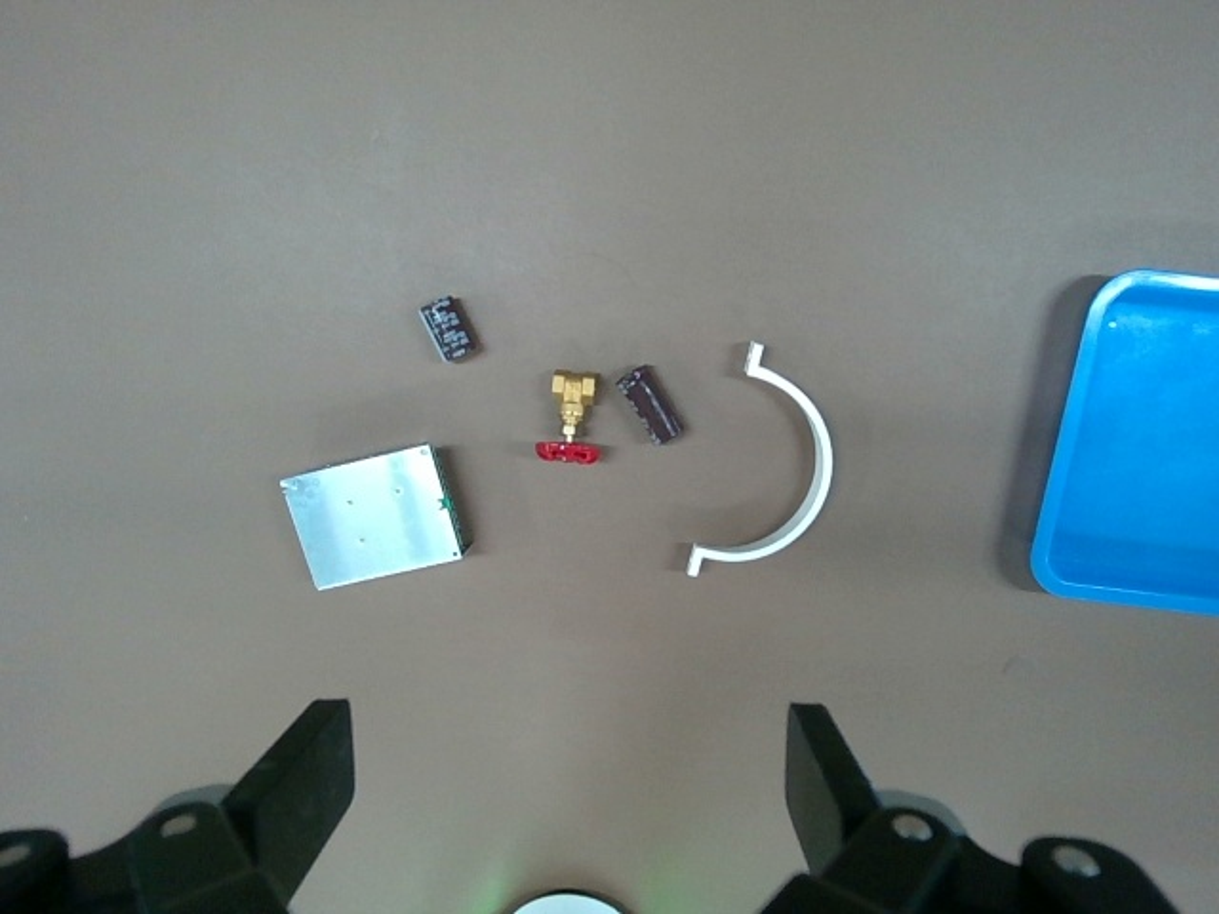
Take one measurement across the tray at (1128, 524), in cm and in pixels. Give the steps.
True span ≈ 26.3 cm
Opposite edges: (1125, 275), (1125, 602)
Span in pixels = 602 − 275 = 327 px
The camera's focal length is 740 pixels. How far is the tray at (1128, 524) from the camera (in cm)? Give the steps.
Depth = focal length × true span ÷ span in pixels = 740 × 26.3 ÷ 327 = 59.5 cm
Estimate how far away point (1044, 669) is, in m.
0.648
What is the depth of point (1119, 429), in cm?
60.3
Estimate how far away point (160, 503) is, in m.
0.646
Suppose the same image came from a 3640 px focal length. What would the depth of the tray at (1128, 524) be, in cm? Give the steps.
Depth = focal length × true span ÷ span in pixels = 3640 × 26.3 ÷ 327 = 292.8 cm
